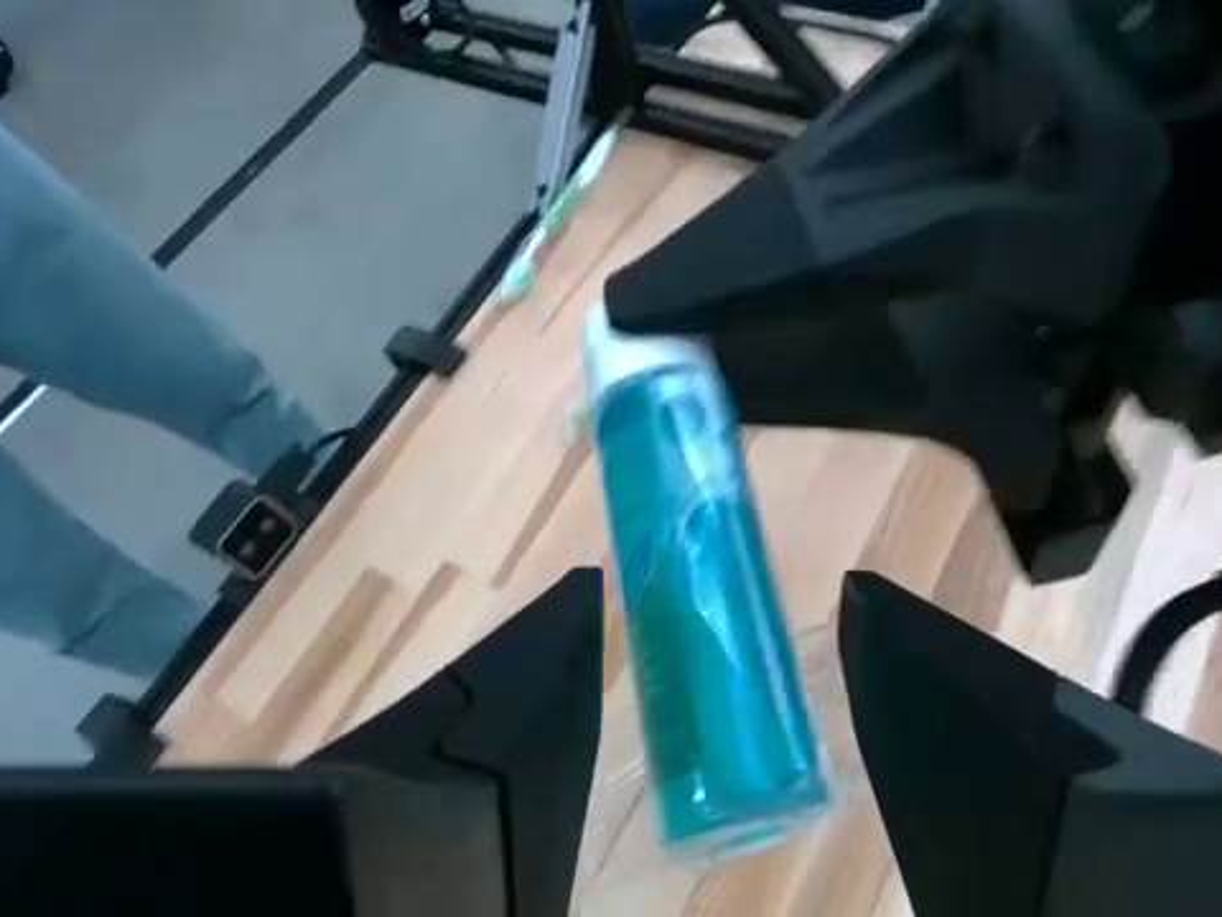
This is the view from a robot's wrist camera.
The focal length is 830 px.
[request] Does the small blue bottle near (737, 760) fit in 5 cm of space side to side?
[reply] Yes.
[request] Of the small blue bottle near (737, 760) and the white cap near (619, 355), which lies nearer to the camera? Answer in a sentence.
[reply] Of the small blue bottle near (737, 760) and the white cap near (619, 355), nearest the camera position is the small blue bottle.
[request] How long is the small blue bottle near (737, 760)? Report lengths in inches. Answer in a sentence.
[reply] The longest measurement of the small blue bottle near (737, 760) is around 3.0 in.
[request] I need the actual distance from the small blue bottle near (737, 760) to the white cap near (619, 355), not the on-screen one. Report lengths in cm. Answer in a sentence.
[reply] The distance separating the small blue bottle near (737, 760) and the white cap near (619, 355) is roughly 6.7 cm.
